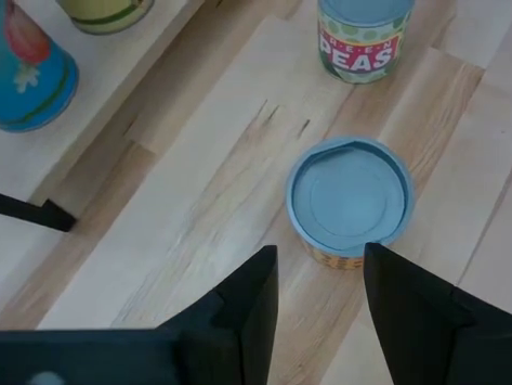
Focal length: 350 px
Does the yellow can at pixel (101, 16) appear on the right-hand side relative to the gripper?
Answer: No.
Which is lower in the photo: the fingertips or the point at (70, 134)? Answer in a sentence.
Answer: In the photo, the fingertips appear lower than the point at (70, 134).
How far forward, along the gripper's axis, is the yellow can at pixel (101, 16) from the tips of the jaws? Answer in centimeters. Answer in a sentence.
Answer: The axial distance from the jaws to the yellow can at pixel (101, 16) is 16 cm.
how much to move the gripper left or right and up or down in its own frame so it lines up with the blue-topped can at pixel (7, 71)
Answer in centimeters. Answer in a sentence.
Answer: The sideways and vertical offset from the gripper's axis to the blue-topped can at pixel (7, 71) is 16 cm to the left and 6 cm up.
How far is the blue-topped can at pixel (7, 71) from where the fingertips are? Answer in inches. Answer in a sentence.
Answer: The gap between the jaw tips and the blue-topped can at pixel (7, 71) is about 8 in.
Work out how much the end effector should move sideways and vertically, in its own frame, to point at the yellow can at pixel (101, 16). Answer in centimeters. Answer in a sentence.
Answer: Aligning the claw with the yellow can at pixel (101, 16) in the tool frame takes 14 cm to the left and 9 cm up.
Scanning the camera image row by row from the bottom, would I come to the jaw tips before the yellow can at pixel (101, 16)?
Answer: Yes.
